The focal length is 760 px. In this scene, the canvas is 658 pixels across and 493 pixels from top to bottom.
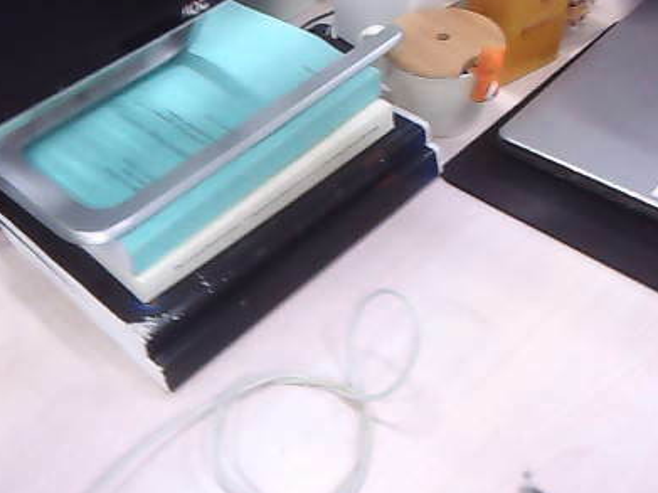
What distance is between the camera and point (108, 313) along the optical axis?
500 millimetres

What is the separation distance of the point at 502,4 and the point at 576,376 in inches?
13.37

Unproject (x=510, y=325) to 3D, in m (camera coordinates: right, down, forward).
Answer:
(0.125, 0.054, 0.538)

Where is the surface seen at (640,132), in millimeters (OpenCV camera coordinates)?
(256, -95, 637)

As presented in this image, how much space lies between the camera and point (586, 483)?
0.459 meters

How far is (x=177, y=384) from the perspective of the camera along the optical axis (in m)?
0.508

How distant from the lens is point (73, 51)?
43.8cm

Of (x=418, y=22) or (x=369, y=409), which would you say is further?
(x=418, y=22)

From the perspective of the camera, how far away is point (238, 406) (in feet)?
1.646

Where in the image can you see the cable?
(355,466)

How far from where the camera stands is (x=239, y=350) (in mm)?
531

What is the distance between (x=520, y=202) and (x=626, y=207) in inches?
3.05

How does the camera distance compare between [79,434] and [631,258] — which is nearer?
[79,434]

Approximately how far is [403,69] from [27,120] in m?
0.299

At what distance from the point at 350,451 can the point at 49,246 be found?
251mm

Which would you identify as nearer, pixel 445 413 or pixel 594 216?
pixel 445 413

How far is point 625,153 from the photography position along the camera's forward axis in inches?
24.39

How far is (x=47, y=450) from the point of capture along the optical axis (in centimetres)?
48.5
